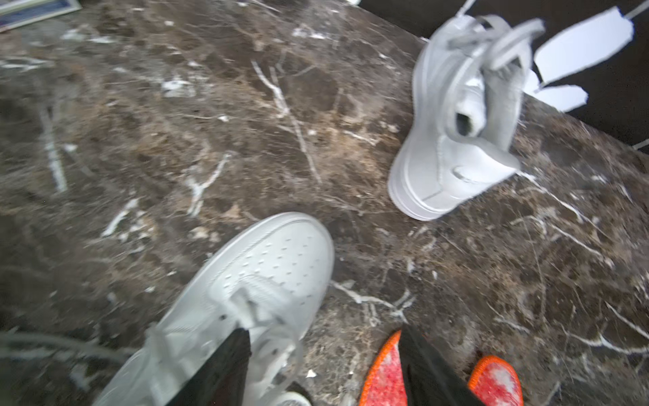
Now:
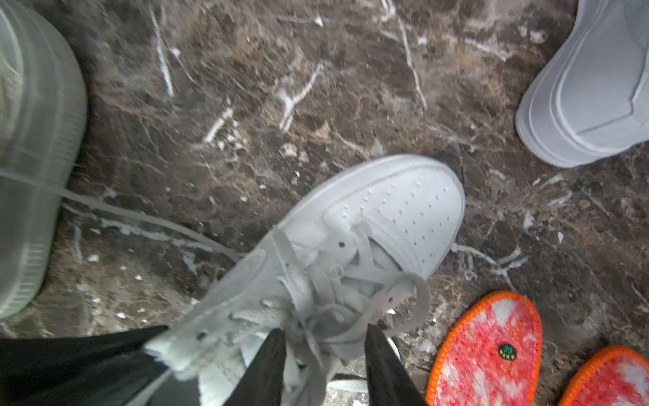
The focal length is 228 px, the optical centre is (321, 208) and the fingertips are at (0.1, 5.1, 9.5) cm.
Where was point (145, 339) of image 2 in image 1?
out of view
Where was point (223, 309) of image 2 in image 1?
out of view
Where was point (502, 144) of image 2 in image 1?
[382, 207]
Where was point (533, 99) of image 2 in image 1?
[394, 174]
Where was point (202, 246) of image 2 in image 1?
[95, 354]
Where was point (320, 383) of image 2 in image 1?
out of view
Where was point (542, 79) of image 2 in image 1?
[398, 159]
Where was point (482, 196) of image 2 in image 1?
[374, 251]
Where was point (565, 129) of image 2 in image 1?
[414, 197]
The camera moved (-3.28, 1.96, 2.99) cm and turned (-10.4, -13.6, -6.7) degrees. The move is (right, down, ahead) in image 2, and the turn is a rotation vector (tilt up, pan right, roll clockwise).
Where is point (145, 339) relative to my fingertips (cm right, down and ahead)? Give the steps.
Same point in image 1: out of view, so can't triangulate
Depth by eye ≈ 11.2 cm
Right of the camera ≈ -8.7 cm
Down from the camera ≈ 6.0 cm
Offset = (right, down, depth) - fingertips = (-8.7, 6.0, 11.2) - (0.1, 5.1, 9.5) = (-8.8, 0.9, 1.7) cm
Between the fingers? no
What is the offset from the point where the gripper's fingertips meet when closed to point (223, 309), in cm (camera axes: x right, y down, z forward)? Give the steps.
Same point in image 1: out of view, so can't triangulate
Depth by eye ≈ 10.5 cm
Right of the camera ≈ -4.5 cm
Down from the camera ≈ 4.3 cm
Offset = (right, down, depth) - fingertips = (-4.5, 4.3, 10.5) - (0.1, 5.1, 9.5) = (-4.6, -0.8, 1.0) cm
Between the fingers? maybe
